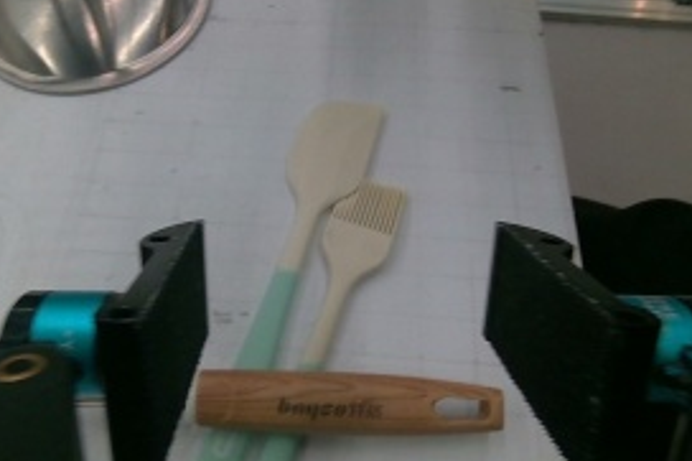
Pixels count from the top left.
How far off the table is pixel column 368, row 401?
roughly 0.023 m
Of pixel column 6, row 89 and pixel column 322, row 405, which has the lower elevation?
pixel column 6, row 89
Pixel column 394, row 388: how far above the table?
roughly 0.022 m
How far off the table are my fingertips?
roughly 0.133 m
